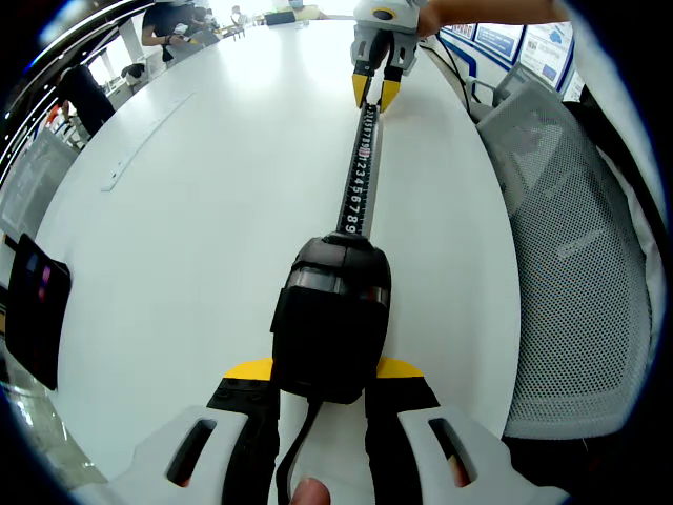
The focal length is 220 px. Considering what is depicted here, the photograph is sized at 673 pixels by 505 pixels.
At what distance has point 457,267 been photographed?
0.179m

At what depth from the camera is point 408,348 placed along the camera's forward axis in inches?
6.06

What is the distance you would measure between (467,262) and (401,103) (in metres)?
0.277

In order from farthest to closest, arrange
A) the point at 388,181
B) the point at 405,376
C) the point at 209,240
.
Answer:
the point at 388,181 → the point at 209,240 → the point at 405,376

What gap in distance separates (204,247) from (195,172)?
0.118m

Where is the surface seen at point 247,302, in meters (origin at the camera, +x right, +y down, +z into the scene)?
(-0.067, 0.037, 0.167)

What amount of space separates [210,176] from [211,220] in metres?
0.067

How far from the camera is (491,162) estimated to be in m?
0.262

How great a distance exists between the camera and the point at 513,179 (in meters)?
0.229

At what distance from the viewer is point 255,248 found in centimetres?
18.6

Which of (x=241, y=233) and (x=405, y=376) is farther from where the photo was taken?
(x=241, y=233)

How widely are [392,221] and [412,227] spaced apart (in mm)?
20

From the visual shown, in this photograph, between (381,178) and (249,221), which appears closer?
(249,221)

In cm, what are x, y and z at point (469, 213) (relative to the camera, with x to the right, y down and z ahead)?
(14.9, -4.6, 20.3)

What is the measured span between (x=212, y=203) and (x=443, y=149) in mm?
287

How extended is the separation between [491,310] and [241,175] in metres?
0.291

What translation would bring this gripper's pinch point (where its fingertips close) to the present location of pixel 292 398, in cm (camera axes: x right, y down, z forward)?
(-3.1, 4.5, 2.2)

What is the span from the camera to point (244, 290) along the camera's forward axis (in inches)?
6.74

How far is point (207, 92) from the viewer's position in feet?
1.125

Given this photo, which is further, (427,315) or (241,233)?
(241,233)

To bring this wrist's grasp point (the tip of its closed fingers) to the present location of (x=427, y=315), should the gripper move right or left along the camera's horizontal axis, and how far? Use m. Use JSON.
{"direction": "right", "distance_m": 0.075}

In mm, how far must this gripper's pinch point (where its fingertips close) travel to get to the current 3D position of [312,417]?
58

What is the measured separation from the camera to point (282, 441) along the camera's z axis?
4.79 inches

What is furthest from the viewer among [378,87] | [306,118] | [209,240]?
[378,87]

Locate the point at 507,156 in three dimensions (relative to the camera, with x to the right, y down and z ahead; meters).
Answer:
(0.274, -0.155, 0.238)

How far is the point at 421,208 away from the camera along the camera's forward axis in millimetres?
203

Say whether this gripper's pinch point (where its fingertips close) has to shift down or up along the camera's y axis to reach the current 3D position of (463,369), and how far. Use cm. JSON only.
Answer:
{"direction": "down", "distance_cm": 3.7}
